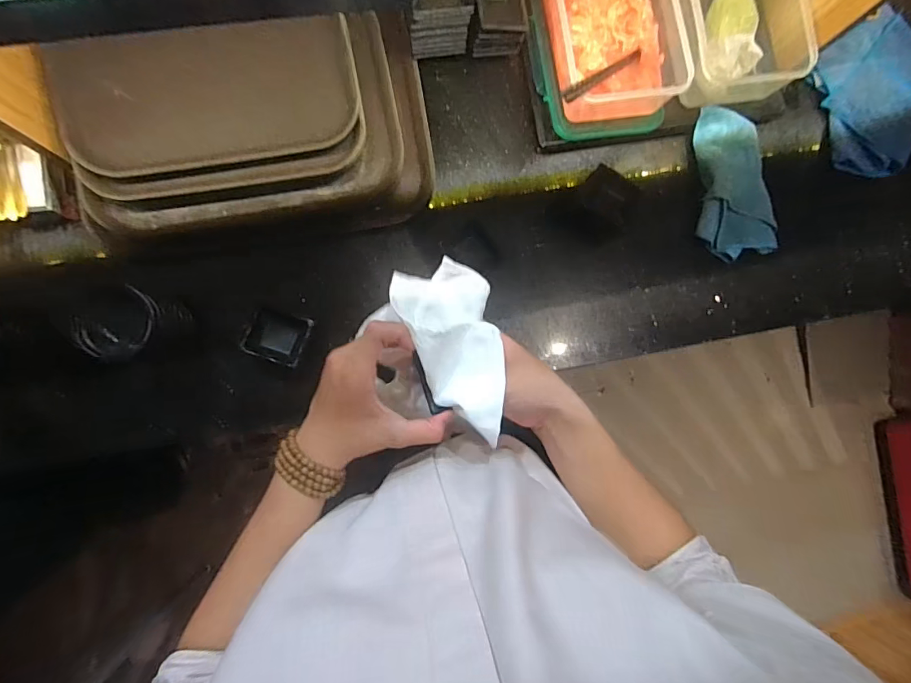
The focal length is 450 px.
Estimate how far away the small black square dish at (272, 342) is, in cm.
56.9
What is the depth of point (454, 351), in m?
0.368
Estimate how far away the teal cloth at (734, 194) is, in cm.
65.5
